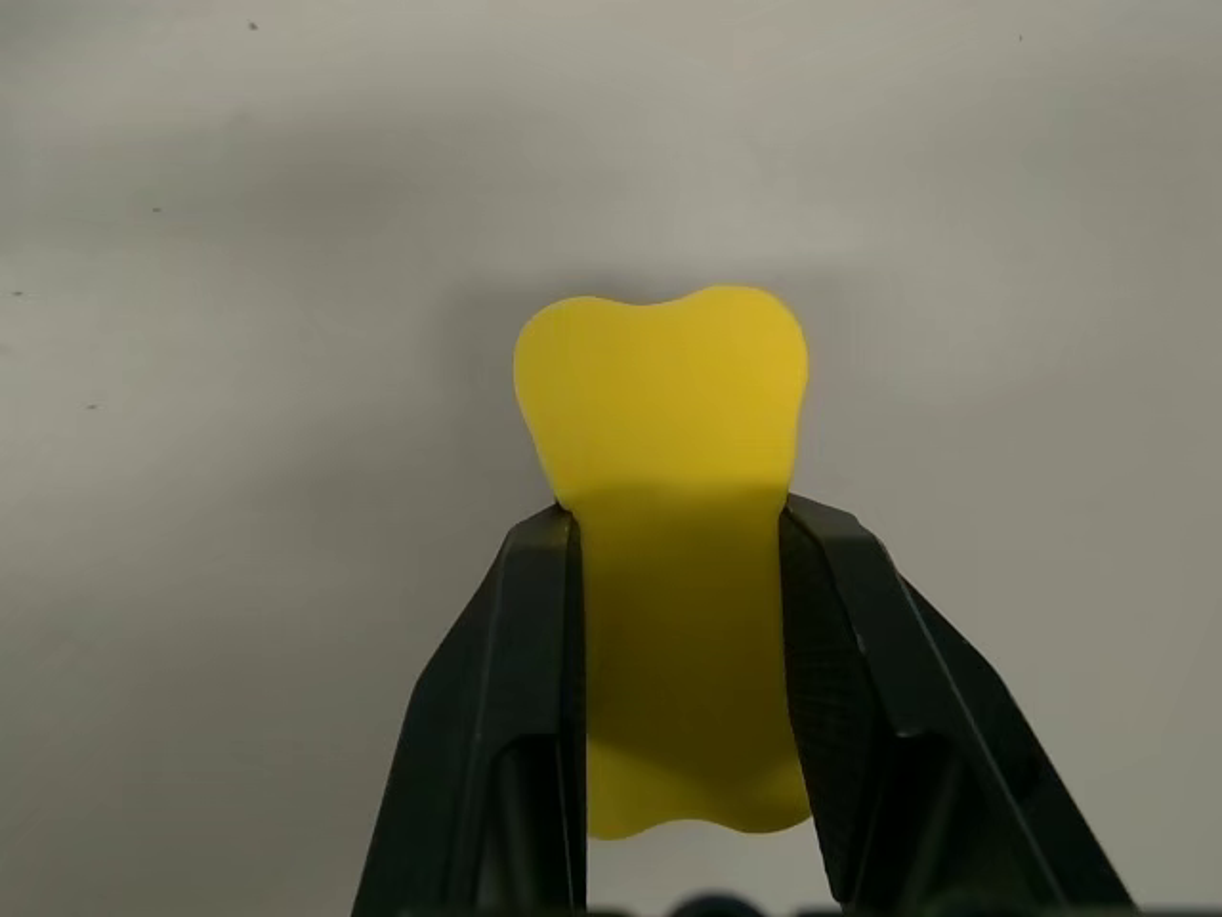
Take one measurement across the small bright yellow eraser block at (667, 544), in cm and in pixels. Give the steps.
Actual size ≈ 6.1 cm
Opposite edges: (658, 305), (678, 818)
Size in pixels = sqrt((678 - 658)^2 + (818 - 305)^2) = 513 px
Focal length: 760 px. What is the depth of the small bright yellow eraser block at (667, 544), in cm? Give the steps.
Depth = focal length * actual size / size in pixels = 760 * 6.1 / 513 = 9.0 cm
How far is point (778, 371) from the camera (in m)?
0.10
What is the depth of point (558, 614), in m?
0.07
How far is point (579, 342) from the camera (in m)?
0.09
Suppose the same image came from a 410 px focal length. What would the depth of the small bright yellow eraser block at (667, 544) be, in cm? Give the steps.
Depth = focal length * actual size / size in pixels = 410 * 6.1 / 513 = 4.9 cm
